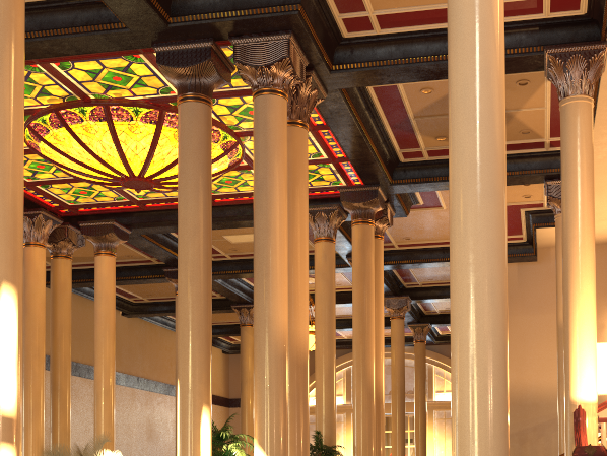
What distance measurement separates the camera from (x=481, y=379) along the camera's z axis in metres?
5.07

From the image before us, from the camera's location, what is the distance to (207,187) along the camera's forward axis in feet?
32.2

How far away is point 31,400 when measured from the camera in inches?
589

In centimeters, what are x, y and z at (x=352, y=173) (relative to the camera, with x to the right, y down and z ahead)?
(76, -84, 1458)

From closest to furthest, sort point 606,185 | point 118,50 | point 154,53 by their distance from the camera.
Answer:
point 118,50, point 154,53, point 606,185

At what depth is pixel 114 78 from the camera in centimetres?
1160

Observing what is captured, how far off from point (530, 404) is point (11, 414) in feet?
47.4

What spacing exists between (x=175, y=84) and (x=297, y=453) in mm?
4129

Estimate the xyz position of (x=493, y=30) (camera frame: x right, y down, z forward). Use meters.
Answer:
(1.14, -1.16, 5.66)

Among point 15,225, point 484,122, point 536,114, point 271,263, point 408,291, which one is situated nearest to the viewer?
point 484,122

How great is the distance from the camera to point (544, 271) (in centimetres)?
1916

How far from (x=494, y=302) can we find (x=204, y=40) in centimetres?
567

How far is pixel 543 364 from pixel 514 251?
2.53 metres

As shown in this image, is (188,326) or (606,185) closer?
(188,326)

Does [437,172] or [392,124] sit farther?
[437,172]

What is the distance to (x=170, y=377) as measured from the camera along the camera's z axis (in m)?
27.4

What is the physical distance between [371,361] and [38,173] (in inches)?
233

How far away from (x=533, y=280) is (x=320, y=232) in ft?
20.4

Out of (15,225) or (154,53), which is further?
(154,53)

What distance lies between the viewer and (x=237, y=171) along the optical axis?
47.9 ft

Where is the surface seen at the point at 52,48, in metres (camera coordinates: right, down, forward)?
(-2.59, -1.76, 10.27)

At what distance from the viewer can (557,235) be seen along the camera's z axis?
1374 centimetres

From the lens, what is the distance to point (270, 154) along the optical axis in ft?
31.5
